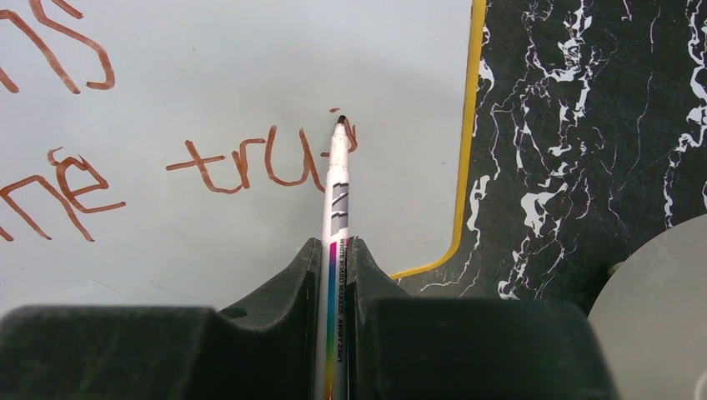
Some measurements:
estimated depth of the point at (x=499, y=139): 33.0 cm.
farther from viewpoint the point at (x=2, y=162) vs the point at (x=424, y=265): The point at (x=424, y=265).
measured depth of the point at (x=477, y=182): 32.1 cm.
